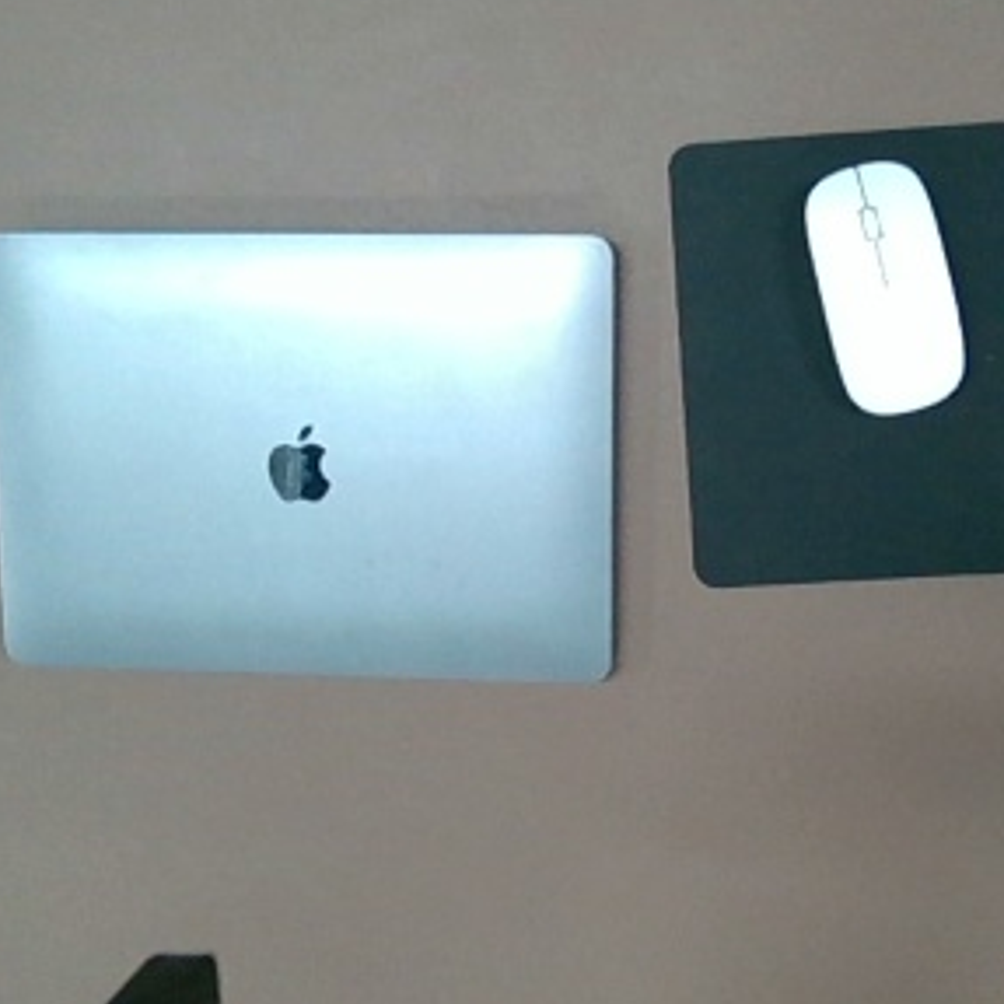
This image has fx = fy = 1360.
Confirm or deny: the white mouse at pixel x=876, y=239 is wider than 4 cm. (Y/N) Y
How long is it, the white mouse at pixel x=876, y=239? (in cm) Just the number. 11.4
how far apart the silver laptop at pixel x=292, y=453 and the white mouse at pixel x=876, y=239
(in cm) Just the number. 29.3
